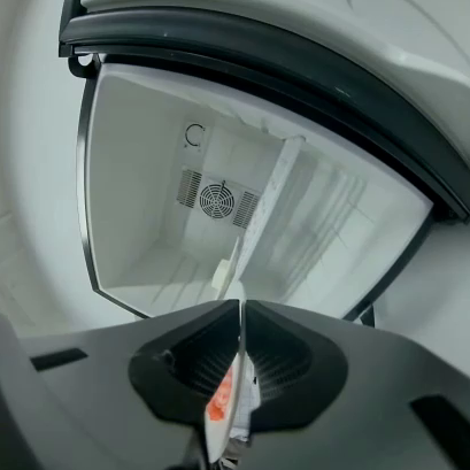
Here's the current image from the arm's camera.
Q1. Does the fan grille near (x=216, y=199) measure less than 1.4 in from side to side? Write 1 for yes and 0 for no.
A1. 0

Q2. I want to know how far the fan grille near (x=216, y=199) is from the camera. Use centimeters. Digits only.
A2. 38.5

